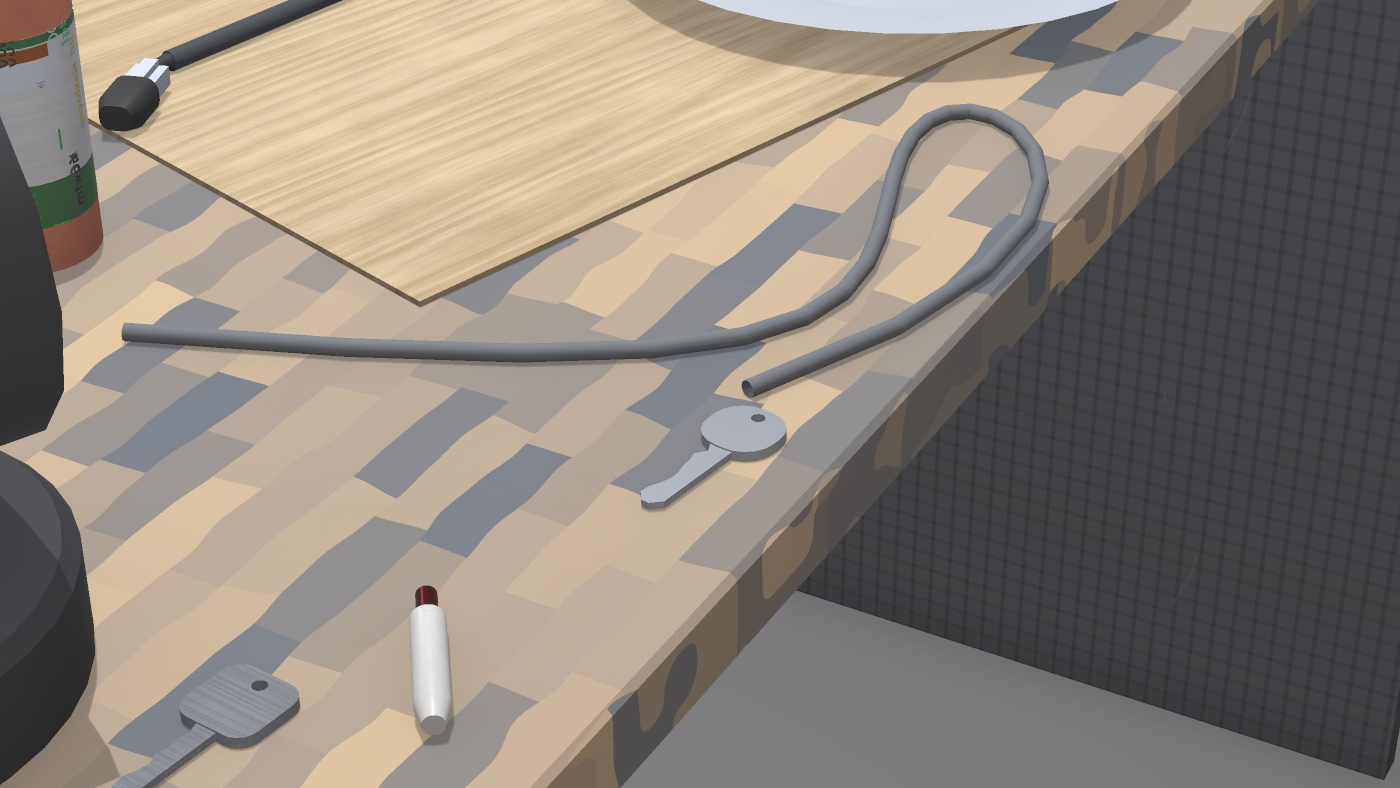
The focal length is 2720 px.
The point at column 73, row 384 sits 29.9 inches from the camera.
The straight-line distance between the key at pixel column 723, row 446 and the point at column 809, row 303 is 3.0 inches.
Relative to the camera, the point at column 93, row 524 sits at a depth of 27.6 inches.
The range from the camera to the point at column 1294, row 764 is 63.7 inches.
The plug at pixel column 134, row 96 sits 34.8 inches from the camera.
For the point at column 247, row 708 versus the point at column 809, row 303, the deeper object is the point at column 809, row 303.
